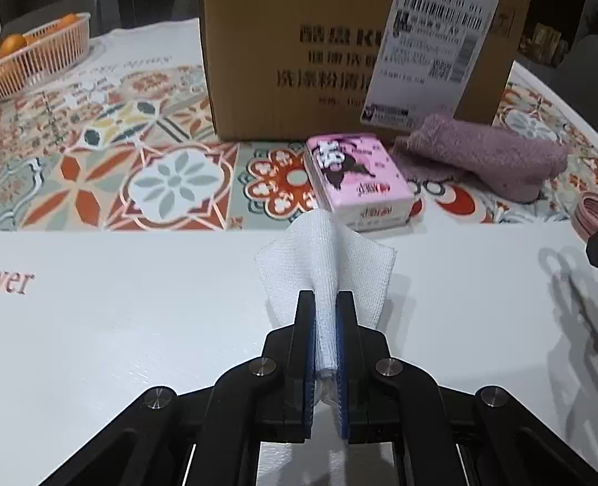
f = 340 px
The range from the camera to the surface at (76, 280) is 7.0 inches.
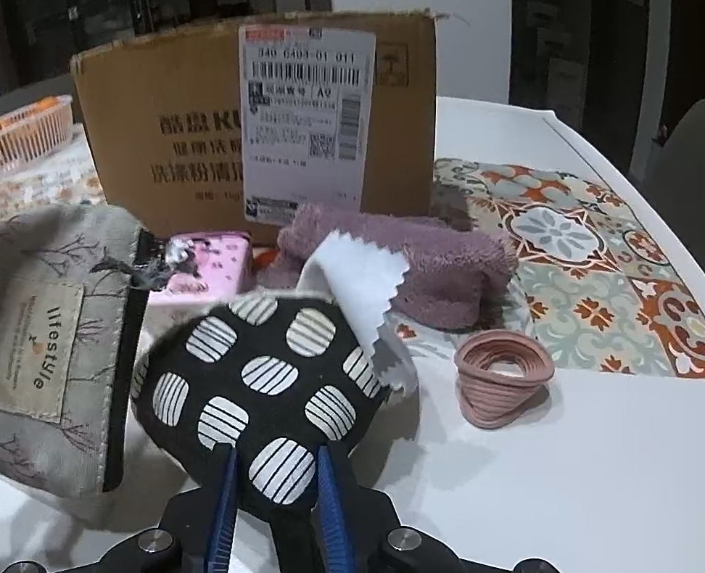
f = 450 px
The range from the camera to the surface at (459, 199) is 14.3 inches.
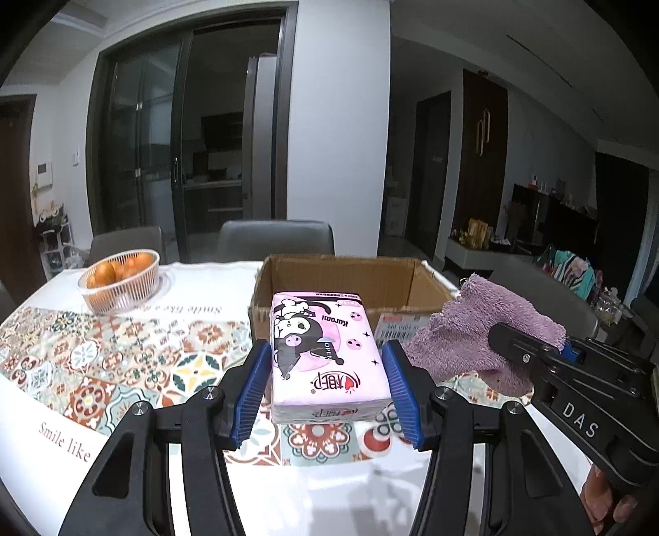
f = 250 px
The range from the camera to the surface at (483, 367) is 5.2 inches.
